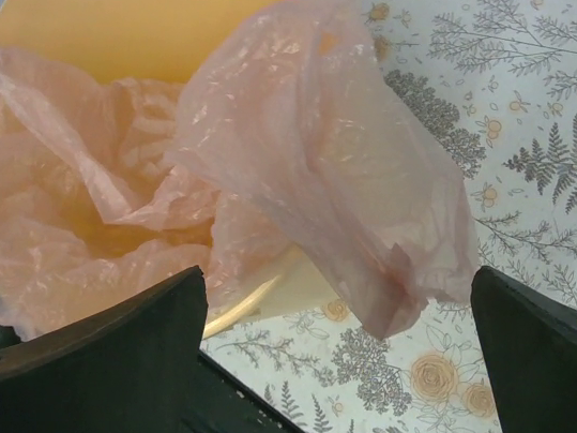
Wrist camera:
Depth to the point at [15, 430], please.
approx. 6.7cm
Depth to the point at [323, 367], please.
approx. 42.4cm
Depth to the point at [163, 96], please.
approx. 30.9cm
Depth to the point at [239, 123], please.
approx. 17.5cm
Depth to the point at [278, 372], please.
approx. 44.3cm
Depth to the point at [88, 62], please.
approx. 31.8cm
